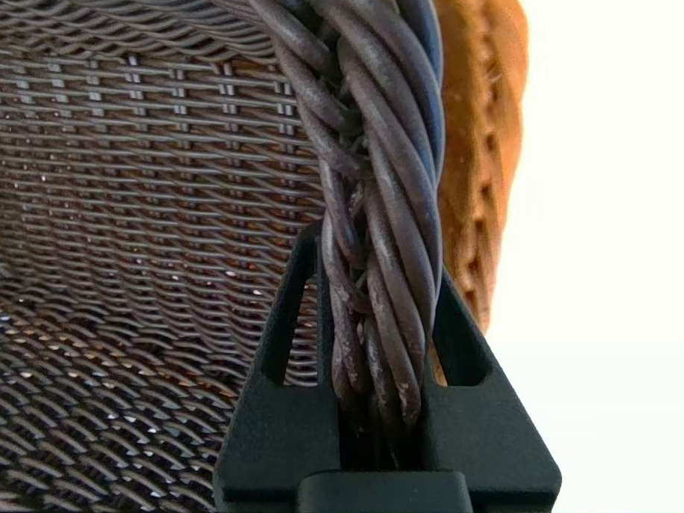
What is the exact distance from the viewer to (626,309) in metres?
0.35

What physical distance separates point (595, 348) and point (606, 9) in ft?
0.74

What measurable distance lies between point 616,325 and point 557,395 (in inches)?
2.85

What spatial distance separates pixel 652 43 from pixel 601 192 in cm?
9.0

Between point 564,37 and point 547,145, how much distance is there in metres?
0.07

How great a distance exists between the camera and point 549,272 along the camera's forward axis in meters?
0.35

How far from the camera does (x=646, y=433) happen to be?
14.68 inches

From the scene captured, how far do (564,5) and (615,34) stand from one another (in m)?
0.03

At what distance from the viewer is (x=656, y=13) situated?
0.28m

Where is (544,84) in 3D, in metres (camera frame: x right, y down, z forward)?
(0.126, -0.108, 0.309)

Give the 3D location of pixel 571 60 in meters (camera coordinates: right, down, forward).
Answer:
(0.139, -0.119, 0.300)

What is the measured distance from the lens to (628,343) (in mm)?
355

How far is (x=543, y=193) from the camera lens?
0.34 metres

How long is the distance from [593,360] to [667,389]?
0.05m

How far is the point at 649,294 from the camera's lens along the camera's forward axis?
13.30 inches

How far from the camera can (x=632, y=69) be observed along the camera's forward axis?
11.48 inches

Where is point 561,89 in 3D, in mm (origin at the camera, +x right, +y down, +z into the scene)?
(136, -104, 308)

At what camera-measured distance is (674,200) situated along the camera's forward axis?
0.31 m
